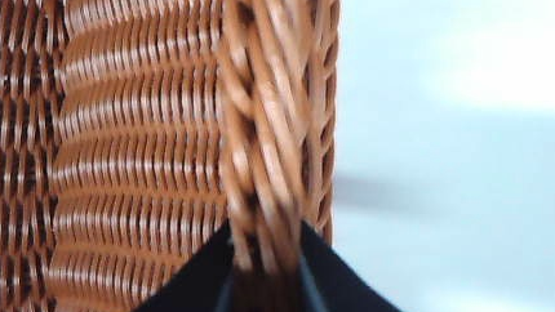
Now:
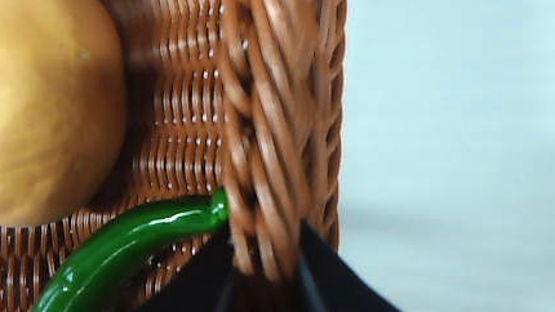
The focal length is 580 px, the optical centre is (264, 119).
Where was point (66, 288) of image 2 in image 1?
moved
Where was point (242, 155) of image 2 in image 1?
moved
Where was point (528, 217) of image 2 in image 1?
[361, 13]
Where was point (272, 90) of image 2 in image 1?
moved
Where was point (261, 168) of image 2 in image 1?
moved
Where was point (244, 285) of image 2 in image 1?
on the gripper
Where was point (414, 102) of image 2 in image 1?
out of view
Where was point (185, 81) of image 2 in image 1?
moved
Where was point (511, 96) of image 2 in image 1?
out of view
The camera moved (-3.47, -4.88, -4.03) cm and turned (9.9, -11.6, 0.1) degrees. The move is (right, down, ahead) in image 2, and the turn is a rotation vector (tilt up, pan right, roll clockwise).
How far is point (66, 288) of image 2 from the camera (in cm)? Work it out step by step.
In image 1: it moved, so can't triangulate
Estimated depth ≈ 17.3 cm
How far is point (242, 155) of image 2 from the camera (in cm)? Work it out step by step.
In image 1: it moved, so can't triangulate
Estimated depth ≈ 10.9 cm
